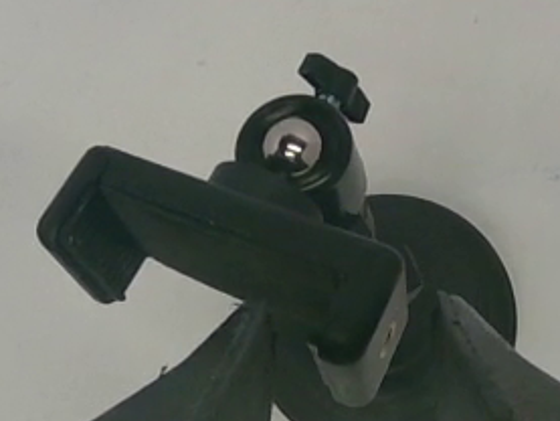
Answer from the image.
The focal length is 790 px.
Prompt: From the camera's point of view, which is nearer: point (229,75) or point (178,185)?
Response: That would be point (178,185).

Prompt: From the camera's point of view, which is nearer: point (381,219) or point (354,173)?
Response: That would be point (354,173).

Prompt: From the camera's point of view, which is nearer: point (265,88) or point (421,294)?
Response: That would be point (421,294).

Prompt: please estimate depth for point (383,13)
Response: Roughly 39.6 cm.

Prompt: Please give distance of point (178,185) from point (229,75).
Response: About 24.9 cm.

